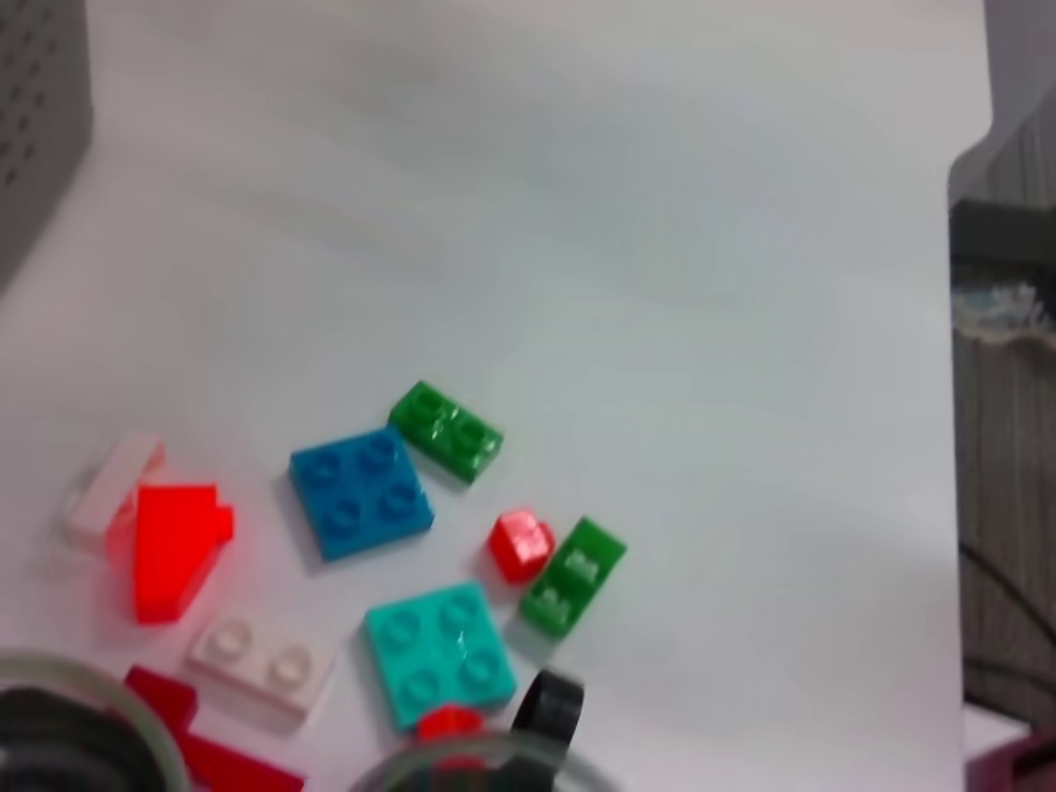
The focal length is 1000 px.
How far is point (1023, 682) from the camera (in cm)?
122.1
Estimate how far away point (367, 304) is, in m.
0.32
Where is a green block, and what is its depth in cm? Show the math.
Pixel: (431, 421)
Opposite edges: (401, 399), (489, 463)
Span in the image = sqrt((489 - 401)**2 + (463 - 399)**2) = 109 px
Real span ~ 3.2 cm
Distance from the camera = focal length * real span / span in the image = 1000 * 3.2 / 109 = 29.4 cm
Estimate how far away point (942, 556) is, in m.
0.32
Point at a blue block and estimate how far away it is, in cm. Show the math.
Pixel: (357, 485)
Opposite edges: (304, 509), (414, 475)
Span in the image = sqrt((414 - 304)**2 + (509 - 475)**2) = 115 px
Real span ~ 3.1 cm
Distance from the camera = focal length * real span / span in the image = 1000 * 3.1 / 115 = 27.0 cm
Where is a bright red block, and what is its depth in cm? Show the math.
Pixel: (522, 540)
Opposite edges: (497, 522), (541, 567)
Span in the image = sqrt((541 - 497)**2 + (567 - 522)**2) = 63 px
Real span ~ 1.7 cm
Distance from the camera = focal length * real span / span in the image = 1000 * 1.7 / 63 = 27.0 cm
